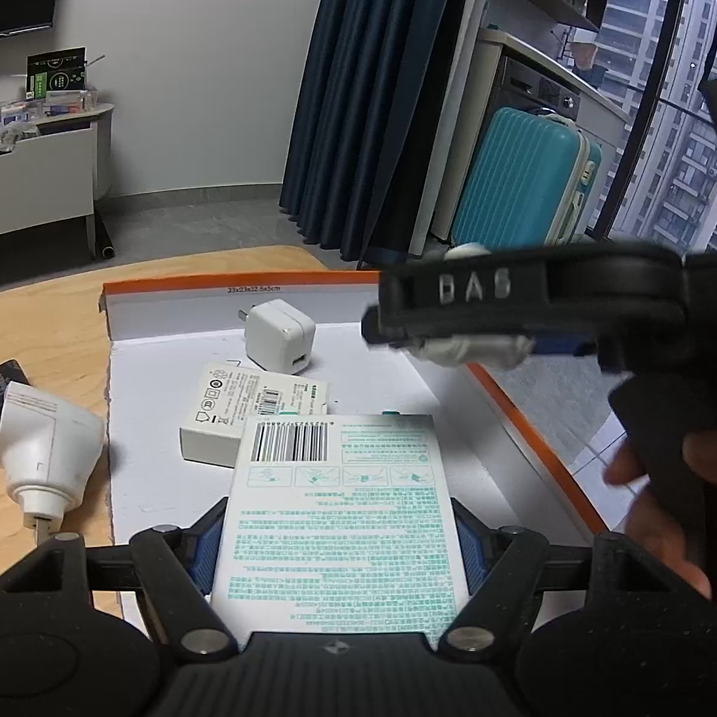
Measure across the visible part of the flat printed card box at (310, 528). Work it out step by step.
Real span: about 6.4 cm
Endpoints: (222, 530), (456, 527)
Apparent span = sqrt((456 - 222)^2 + (530 - 527)^2) = 234 px
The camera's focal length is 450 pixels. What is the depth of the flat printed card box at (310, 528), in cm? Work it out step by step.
Depth = focal length * real span / apparent span = 450 * 6.4 / 234 = 12.3 cm
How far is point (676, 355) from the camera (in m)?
0.080
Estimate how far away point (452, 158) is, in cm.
147.4
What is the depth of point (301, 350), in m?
0.290
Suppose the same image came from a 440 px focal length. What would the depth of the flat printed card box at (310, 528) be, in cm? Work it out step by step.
Depth = focal length * real span / apparent span = 440 * 6.4 / 234 = 12.0 cm
